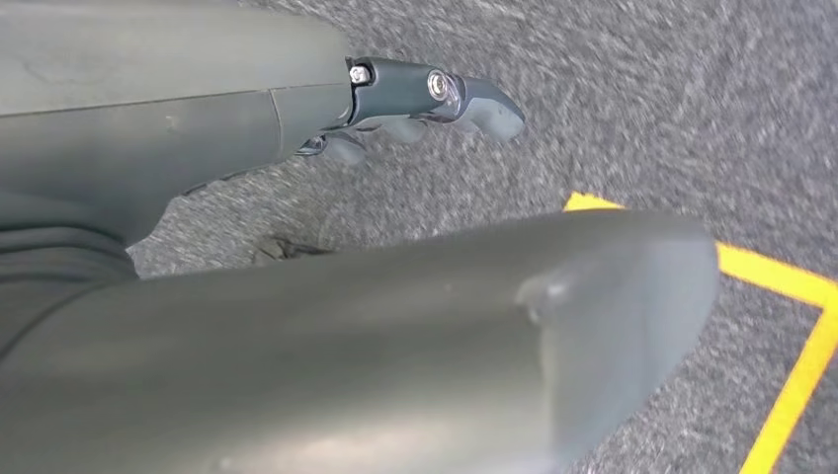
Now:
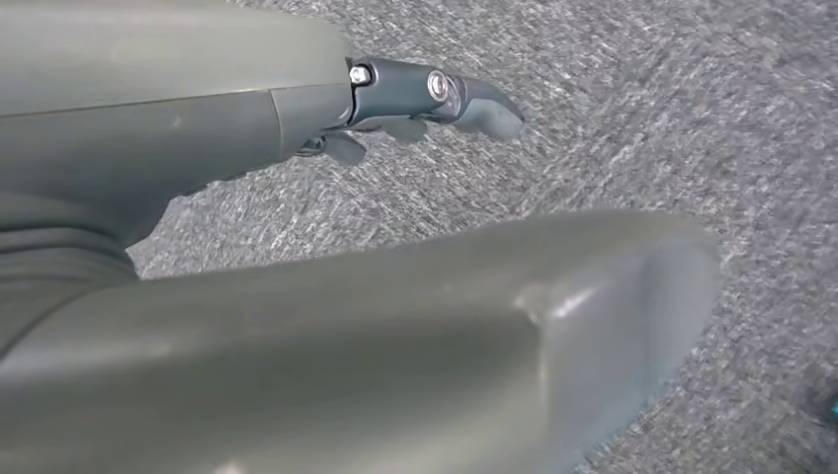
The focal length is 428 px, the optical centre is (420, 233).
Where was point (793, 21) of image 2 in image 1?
out of view
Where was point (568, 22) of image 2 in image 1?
out of view
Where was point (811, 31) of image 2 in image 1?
out of view
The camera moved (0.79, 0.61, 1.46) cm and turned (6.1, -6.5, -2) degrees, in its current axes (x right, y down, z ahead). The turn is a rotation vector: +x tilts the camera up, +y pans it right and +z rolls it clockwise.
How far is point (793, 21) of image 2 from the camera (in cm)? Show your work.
In image 1: out of view, so can't triangulate
Depth: about 39.7 cm
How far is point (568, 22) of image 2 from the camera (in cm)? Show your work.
In image 1: out of view, so can't triangulate
Depth: about 40.9 cm
